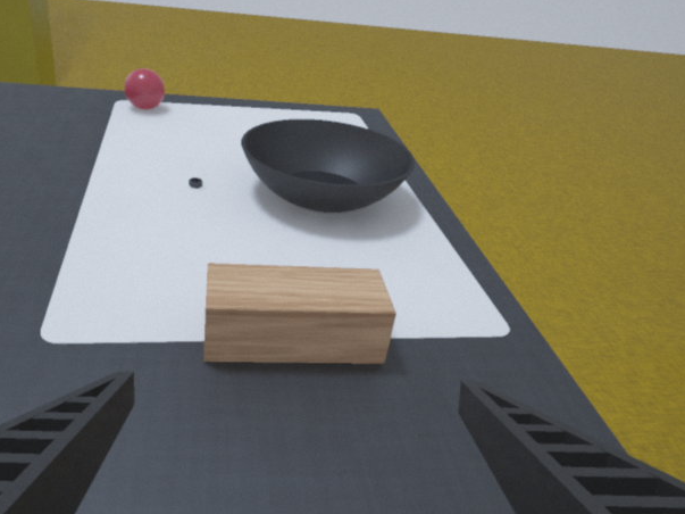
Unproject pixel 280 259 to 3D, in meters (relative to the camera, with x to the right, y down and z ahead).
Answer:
(-0.041, 0.002, 0.385)

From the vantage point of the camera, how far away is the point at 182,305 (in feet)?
1.08

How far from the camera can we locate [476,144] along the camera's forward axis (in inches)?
103.86

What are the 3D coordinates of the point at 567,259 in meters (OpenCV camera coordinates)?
(0.676, 0.009, 1.844)

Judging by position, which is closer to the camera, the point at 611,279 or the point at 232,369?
the point at 232,369

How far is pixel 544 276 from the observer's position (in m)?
1.74

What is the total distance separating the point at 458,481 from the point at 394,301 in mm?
128

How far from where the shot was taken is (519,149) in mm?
2664

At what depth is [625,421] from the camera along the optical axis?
127.0cm

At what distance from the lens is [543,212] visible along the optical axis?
6.963ft

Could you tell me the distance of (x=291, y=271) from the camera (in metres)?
0.31

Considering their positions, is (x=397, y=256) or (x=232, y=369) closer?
(x=232, y=369)

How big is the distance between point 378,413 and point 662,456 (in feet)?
3.75

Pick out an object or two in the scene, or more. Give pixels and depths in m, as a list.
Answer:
- block (297, 314): 0.286 m
- ball (144, 89): 0.564 m
- bowl (326, 163): 0.511 m
- nut (195, 182): 0.453 m

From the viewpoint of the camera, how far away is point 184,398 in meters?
0.27

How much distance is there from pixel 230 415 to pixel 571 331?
4.605 feet

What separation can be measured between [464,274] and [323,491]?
0.20m
